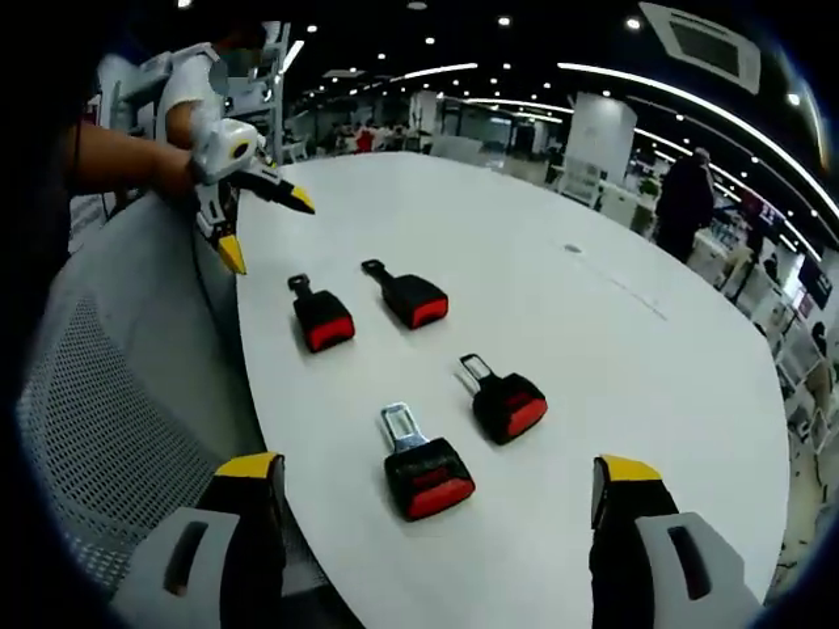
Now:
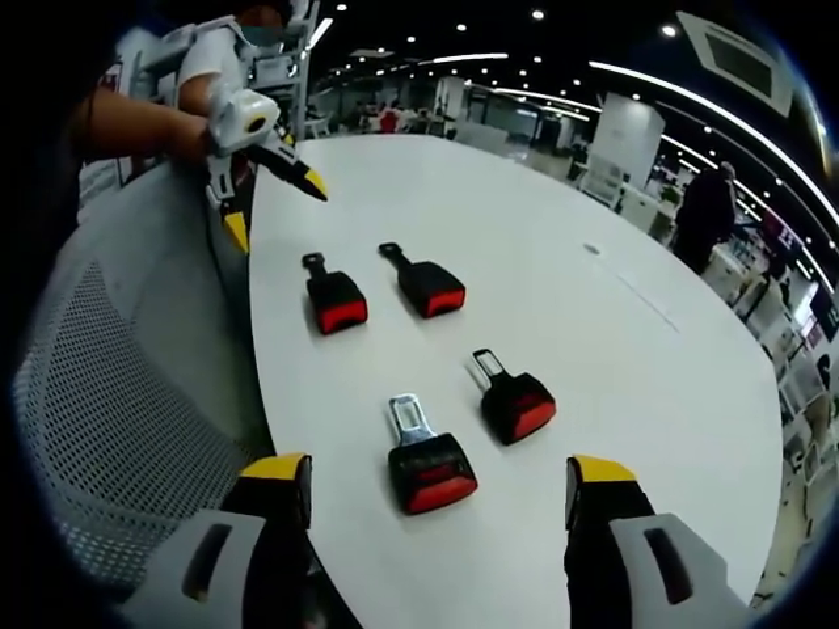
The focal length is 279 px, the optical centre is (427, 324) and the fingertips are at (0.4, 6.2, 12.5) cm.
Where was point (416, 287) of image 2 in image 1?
[400, 300]
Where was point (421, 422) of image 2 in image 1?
[414, 429]
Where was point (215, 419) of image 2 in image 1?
[212, 444]
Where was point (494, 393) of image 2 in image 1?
[484, 395]
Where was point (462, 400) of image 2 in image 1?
[452, 404]
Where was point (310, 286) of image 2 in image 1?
[296, 306]
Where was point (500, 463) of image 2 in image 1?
[495, 463]
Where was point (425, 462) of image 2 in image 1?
[419, 467]
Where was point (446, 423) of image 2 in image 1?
[438, 429]
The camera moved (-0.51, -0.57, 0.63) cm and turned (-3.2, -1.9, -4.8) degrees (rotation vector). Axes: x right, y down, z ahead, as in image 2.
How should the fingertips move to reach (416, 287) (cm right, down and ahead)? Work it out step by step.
In image 1: (400, 300)
Lens distortion: small
Without the rotation = (400, 300) rotated by (3.2, 1.9, 4.8) degrees = (412, 283)
Disparity in x = 412 - 416 = -4 px, too small to triangulate
Estimated depth ≈ 28.8 cm
Right of the camera = (x - centre x) · depth / focal length = (416 - 427) · 28.8 / 279 = -1.1 cm
Down from the camera = (y - centre y) · depth / focal length = (287 - 324) · 28.8 / 279 = -3.8 cm
From the fingertips = (right, down, depth) - fingertips = (-1.1, -3.8, 28.8) - (0.4, 6.2, 12.5) = (-1.5, -10.0, 16.3) cm
Would closing now pinch that exact spot? no
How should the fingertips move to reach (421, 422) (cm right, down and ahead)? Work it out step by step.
In image 1: (414, 429)
Lens distortion: too large to triangulate
Estimated depth ≈ 19.6 cm
Right of the camera ≈ -0.4 cm
Down from the camera ≈ 7.2 cm
From the fingertips = (right, down, depth) - fingertips = (-0.4, 7.2, 19.6) - (0.4, 6.2, 12.5) = (-0.8, 1.0, 7.1) cm
Would closing now pinch that exact spot? no
